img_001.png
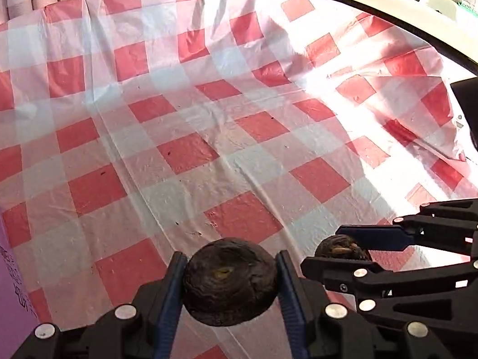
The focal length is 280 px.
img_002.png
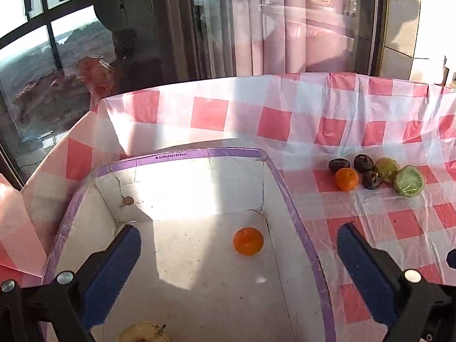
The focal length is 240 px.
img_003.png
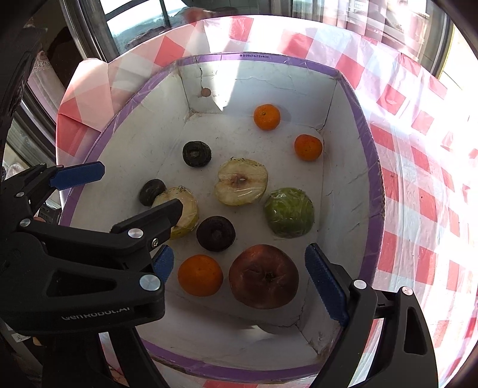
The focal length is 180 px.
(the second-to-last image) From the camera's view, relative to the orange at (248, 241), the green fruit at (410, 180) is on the right.
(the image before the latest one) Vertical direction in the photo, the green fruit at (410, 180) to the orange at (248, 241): down.
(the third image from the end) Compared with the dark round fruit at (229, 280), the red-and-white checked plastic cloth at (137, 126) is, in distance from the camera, farther.
